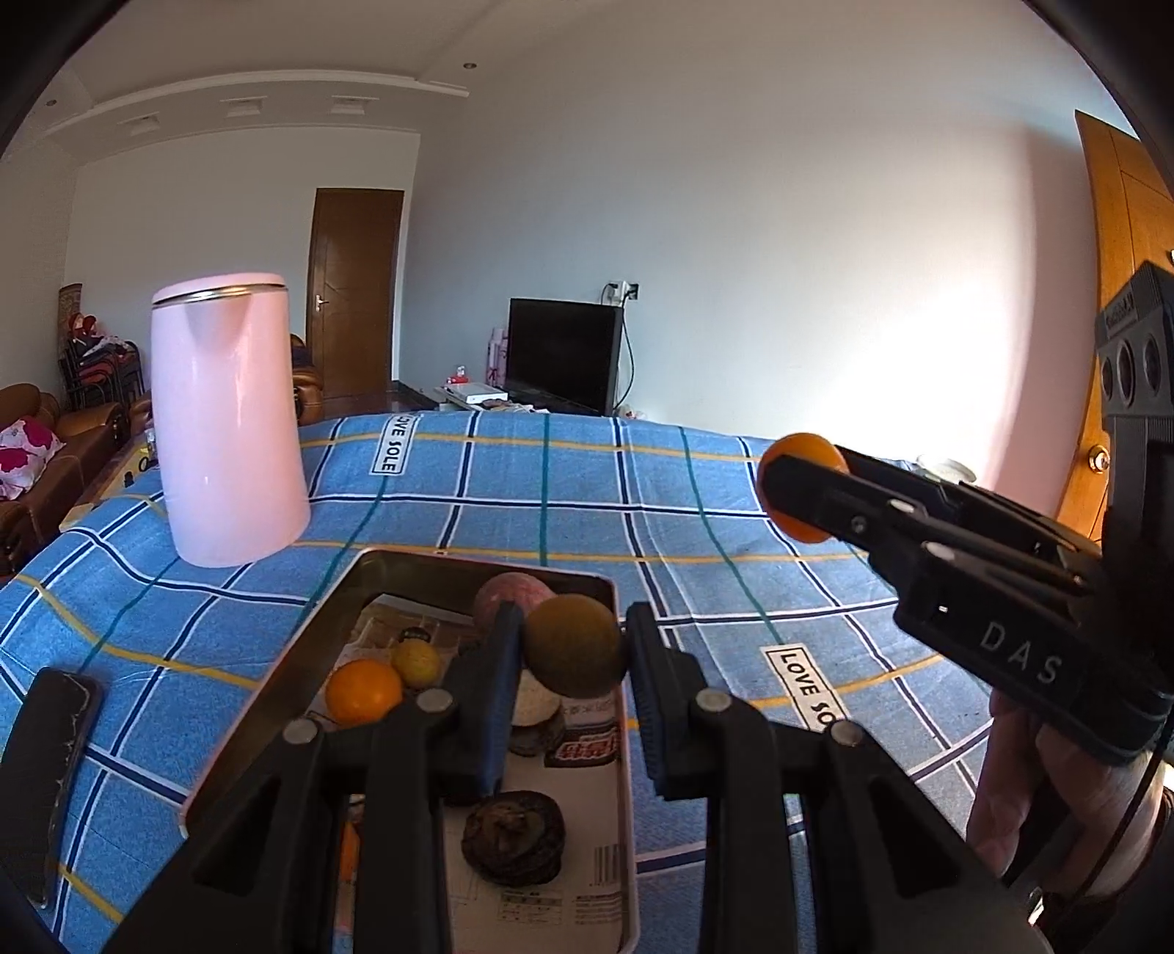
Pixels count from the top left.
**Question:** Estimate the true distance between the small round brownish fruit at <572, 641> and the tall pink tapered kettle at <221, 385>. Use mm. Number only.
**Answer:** 298

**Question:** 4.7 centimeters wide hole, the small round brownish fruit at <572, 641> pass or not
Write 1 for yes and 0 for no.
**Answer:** 1

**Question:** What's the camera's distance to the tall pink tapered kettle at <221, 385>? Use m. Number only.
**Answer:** 0.232

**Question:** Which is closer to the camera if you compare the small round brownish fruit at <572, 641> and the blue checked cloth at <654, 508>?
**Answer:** small round brownish fruit

